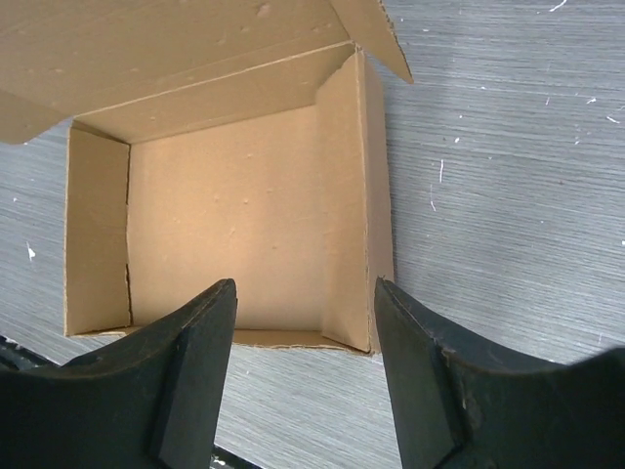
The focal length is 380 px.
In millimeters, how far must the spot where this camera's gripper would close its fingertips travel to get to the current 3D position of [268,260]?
173

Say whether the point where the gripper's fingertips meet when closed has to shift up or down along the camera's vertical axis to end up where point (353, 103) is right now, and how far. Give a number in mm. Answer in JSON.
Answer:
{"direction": "up", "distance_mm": 100}

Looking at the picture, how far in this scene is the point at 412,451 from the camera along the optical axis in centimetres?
9.6

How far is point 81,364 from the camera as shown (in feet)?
0.229

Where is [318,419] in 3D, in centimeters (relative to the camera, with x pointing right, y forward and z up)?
(0.9, 29.9, -14.1)

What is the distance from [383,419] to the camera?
0.283 metres

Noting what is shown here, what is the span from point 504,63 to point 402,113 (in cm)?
7.7

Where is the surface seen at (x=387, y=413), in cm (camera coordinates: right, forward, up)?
(5.9, 28.2, -12.9)

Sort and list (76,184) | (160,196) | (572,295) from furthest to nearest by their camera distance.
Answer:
(160,196), (76,184), (572,295)

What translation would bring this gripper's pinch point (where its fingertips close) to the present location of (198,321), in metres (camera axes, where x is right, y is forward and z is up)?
(-0.026, -0.049, -0.004)

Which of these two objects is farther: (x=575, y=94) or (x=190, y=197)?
(x=190, y=197)

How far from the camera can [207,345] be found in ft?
0.352

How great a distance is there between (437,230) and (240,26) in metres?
0.185

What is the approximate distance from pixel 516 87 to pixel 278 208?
196mm

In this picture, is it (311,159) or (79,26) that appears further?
(311,159)

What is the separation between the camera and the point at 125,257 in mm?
367

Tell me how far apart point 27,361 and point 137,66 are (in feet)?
1.154

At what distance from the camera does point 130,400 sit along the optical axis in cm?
6.3

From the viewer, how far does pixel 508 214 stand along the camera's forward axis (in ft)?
0.866

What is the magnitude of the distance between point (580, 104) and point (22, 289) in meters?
0.543

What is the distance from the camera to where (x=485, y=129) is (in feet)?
0.893

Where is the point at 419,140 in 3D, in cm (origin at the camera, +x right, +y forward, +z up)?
(8.4, 28.7, 7.4)

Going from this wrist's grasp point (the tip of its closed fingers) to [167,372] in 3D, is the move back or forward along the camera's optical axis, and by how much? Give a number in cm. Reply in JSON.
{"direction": "back", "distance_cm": 7.1}

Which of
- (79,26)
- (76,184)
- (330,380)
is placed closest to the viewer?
(79,26)

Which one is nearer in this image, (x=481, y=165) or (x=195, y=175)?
(x=481, y=165)

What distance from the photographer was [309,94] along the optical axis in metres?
0.291
